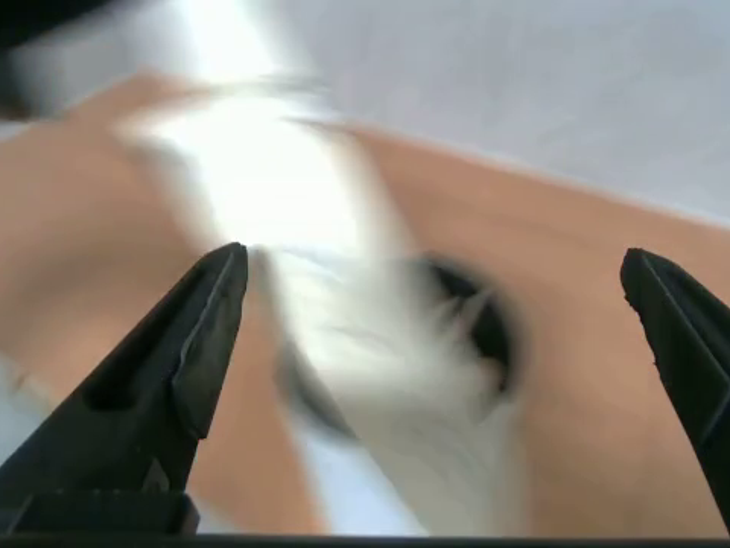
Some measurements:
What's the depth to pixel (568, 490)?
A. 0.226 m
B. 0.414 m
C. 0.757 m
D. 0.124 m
B

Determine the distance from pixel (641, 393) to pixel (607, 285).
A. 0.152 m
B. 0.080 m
A

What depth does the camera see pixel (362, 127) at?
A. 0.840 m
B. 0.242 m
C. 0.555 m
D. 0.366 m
A

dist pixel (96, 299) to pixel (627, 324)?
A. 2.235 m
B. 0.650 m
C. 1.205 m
B

